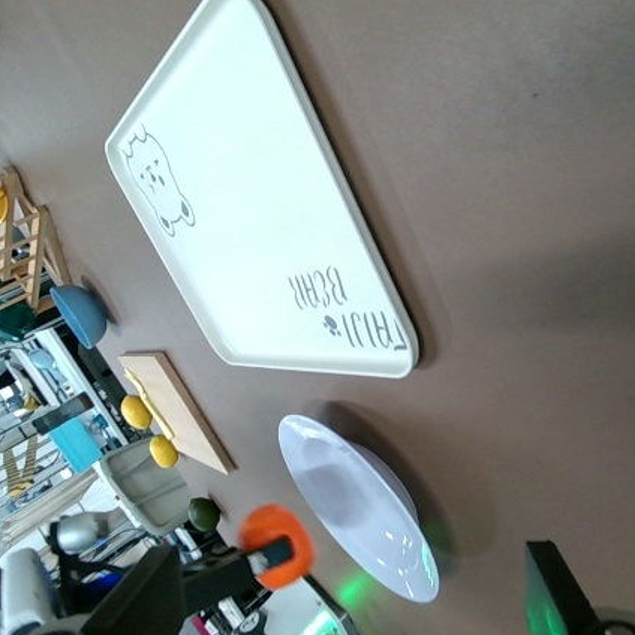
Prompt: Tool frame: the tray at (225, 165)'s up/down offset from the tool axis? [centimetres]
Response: up by 16.0 centimetres

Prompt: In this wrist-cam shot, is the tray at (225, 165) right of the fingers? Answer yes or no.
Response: no

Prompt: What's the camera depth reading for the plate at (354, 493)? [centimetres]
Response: 60.0 centimetres

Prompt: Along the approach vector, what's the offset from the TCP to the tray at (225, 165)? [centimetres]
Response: 30.7 centimetres

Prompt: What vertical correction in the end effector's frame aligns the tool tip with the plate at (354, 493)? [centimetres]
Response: down by 15.0 centimetres

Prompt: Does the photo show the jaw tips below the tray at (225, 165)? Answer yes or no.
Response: yes

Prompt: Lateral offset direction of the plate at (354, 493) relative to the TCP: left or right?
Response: left

